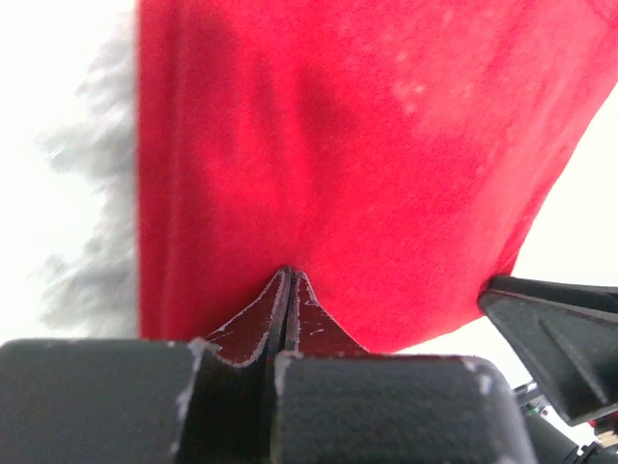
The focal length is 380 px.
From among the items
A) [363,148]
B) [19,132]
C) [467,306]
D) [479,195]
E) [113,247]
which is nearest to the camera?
[19,132]

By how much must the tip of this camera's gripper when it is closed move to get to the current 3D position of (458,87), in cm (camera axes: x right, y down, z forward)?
(6.8, -7.8, 0.6)

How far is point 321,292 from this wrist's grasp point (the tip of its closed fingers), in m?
0.021

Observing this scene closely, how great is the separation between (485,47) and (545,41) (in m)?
0.040

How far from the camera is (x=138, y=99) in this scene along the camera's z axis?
0.334 ft

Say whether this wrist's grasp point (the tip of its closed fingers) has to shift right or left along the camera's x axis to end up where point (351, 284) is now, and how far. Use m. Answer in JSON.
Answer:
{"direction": "right", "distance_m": 0.026}

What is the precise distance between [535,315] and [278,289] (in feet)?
0.556

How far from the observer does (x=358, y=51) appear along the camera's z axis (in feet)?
0.418

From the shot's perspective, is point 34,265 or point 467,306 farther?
point 467,306

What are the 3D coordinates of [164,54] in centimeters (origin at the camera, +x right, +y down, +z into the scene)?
(-3.8, -4.8, 10.0)

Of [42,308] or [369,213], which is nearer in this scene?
[42,308]

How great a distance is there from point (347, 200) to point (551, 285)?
166 mm

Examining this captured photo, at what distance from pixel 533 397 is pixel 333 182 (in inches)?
18.26

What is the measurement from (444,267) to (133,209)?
6.11 inches

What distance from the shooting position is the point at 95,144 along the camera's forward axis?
0.331ft

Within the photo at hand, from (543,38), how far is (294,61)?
12.6 cm

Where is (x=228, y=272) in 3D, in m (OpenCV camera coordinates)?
(-0.028, 0.013, 0.136)

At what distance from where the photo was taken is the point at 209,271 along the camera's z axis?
0.132 m

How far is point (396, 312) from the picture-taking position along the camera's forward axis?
0.198 m

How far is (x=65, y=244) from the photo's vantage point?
0.350ft

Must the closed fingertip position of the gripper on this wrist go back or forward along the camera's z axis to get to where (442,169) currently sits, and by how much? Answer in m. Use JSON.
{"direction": "forward", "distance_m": 0.020}

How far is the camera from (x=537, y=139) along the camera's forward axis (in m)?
0.199

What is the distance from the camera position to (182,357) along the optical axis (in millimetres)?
34

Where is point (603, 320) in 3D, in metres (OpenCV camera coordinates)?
(0.150, 0.044, 0.189)

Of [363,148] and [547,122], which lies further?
[547,122]

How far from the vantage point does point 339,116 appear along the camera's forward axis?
134mm

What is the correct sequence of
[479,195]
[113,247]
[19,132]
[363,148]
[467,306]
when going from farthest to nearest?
[467,306] > [479,195] > [363,148] > [113,247] > [19,132]
